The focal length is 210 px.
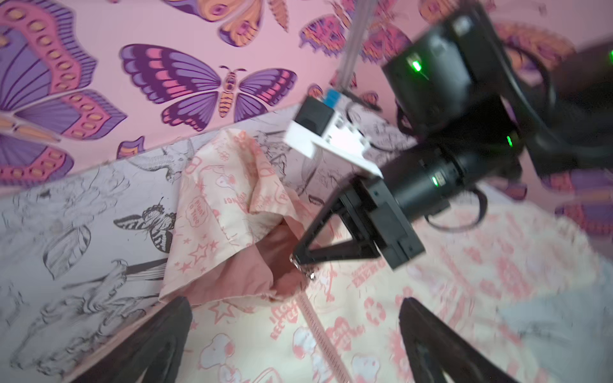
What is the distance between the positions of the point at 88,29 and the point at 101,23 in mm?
18

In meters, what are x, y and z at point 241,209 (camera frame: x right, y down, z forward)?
(-0.075, 0.028, 0.288)

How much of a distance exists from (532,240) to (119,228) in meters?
0.676

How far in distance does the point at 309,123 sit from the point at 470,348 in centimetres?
16.0

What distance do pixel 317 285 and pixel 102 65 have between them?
425mm

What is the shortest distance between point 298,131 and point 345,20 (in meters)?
0.554

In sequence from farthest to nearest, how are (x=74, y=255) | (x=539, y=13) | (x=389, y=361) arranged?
(x=539, y=13), (x=74, y=255), (x=389, y=361)

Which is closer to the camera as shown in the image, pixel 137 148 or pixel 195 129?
pixel 137 148

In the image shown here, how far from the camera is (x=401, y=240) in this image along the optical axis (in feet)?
0.513

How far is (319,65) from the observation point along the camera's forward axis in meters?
0.599

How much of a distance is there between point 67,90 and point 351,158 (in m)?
0.406

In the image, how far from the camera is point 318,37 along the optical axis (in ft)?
1.782

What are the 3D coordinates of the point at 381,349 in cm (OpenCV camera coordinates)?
(9.5, 17.0, 24.1)

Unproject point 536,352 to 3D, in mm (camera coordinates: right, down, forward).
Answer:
(299, 192, 267)

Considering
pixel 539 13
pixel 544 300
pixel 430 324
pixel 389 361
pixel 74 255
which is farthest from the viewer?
pixel 539 13

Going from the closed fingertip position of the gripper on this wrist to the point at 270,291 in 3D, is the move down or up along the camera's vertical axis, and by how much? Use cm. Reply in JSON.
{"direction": "down", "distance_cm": 6.2}

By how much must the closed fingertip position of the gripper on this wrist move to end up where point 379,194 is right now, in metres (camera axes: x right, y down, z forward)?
(0.059, -0.046, 0.061)

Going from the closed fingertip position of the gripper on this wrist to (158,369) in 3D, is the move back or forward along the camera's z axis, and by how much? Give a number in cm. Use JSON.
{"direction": "back", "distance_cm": 1.8}

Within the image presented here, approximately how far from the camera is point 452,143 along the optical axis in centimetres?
17.0

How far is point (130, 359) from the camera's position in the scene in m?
0.061

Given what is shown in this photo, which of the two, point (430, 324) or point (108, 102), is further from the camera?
point (108, 102)

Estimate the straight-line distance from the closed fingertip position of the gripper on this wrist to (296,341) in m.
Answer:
0.179

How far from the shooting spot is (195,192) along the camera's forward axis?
1.001 ft

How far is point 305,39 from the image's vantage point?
52.1cm

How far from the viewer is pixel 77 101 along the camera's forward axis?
1.036 ft

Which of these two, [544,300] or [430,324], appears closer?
[430,324]

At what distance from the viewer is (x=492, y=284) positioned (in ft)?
1.043
